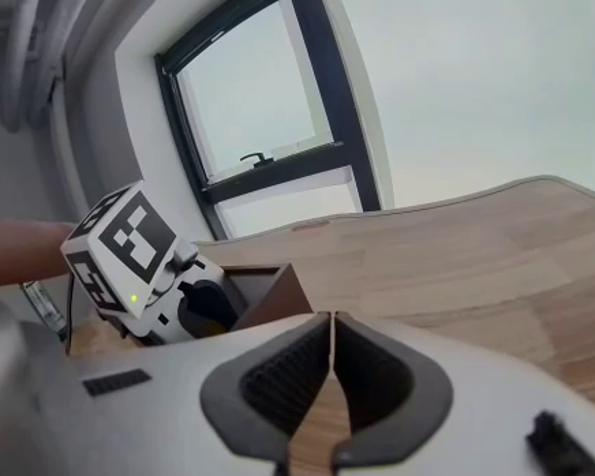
Which is farther away in this picture, the point at (494, 194) or the point at (370, 116)? The point at (370, 116)
Depth-wise, which is further back, the point at (393, 287) or the point at (321, 191)? The point at (321, 191)
Checking: how far is the point at (509, 229) from my camera right now? Report lengths in meters. Round it. 0.22 metres
dist the point at (370, 116) to the point at (321, 191)? Report lengths in meters. Round it. 0.40 metres
Is the point at (430, 108) less than 0.37 metres away from where the picture was taken? No
Roughly how far is the point at (430, 108) from the point at (393, 287) in the actual scene? Report lengths in meters. Round it. 0.78 metres
